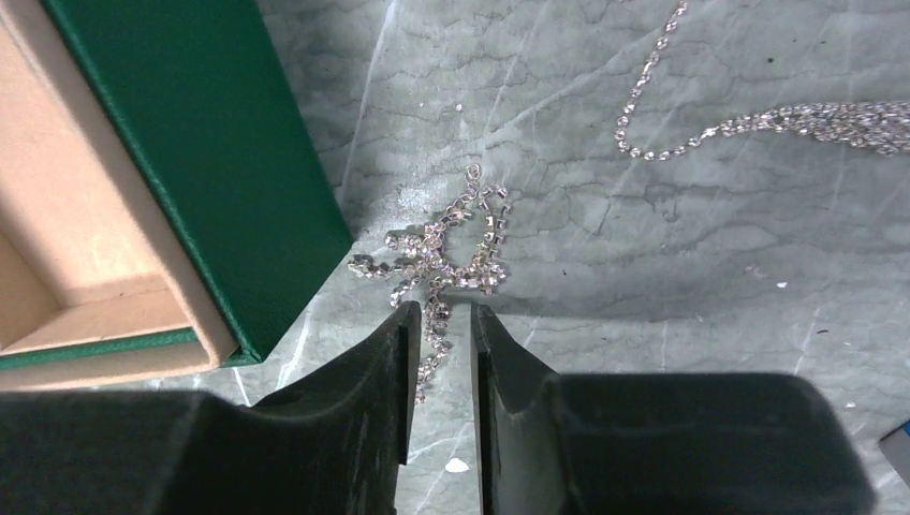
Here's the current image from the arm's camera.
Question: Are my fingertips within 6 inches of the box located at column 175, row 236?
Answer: yes

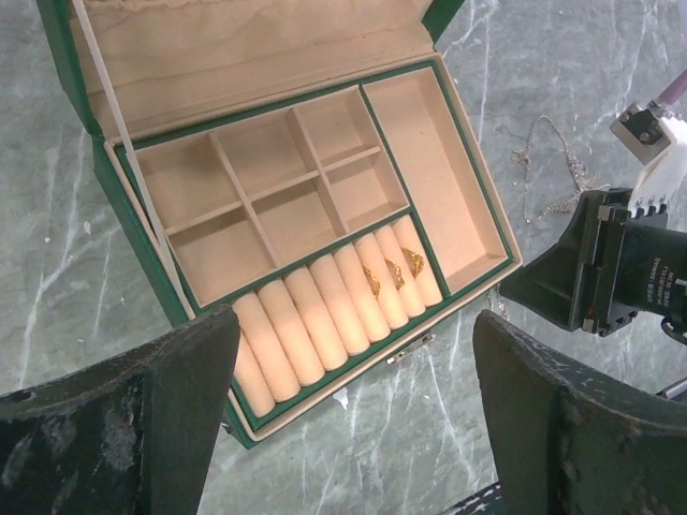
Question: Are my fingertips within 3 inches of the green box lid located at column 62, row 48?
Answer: no

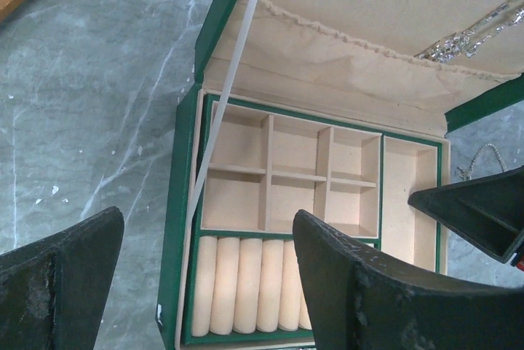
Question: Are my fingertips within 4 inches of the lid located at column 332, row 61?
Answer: no

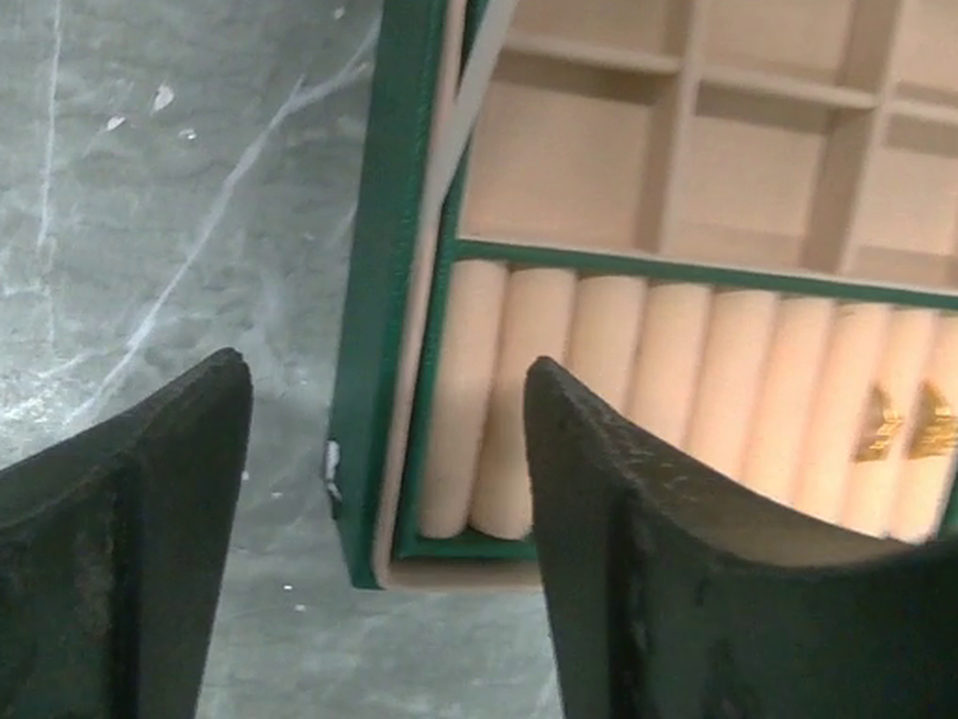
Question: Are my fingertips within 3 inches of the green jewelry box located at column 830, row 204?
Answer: no

